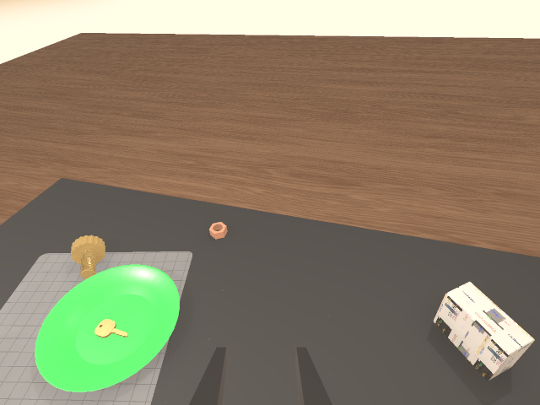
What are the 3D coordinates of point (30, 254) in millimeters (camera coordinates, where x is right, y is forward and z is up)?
(-405, 573, -88)

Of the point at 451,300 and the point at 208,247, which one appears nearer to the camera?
the point at 451,300

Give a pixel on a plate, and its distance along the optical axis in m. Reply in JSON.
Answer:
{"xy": [114, 355], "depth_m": 0.422}

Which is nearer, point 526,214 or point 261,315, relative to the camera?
point 261,315

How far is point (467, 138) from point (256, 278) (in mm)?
2246

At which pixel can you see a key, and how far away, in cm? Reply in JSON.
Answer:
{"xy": [108, 329], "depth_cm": 44.6}

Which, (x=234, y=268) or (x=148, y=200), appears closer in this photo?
(x=234, y=268)

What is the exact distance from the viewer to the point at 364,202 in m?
1.820

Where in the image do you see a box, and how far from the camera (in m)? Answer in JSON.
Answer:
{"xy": [481, 331], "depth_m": 0.358}

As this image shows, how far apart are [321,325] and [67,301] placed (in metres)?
0.351

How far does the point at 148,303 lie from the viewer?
1.565 ft

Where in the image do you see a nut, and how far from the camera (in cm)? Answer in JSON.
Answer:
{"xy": [216, 228], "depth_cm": 58.2}

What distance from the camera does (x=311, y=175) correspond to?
2.046 metres

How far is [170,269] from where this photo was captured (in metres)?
0.526

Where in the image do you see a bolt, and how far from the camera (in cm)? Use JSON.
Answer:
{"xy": [88, 254], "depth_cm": 51.8}

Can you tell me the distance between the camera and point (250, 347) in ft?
1.385

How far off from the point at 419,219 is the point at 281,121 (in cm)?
134.1

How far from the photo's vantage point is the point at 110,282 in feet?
1.631

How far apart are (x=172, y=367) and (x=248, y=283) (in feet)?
0.480

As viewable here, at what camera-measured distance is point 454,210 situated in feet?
5.667

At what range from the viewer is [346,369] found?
0.394 m

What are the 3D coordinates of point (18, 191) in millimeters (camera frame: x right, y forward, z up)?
(-1583, 2124, 66)
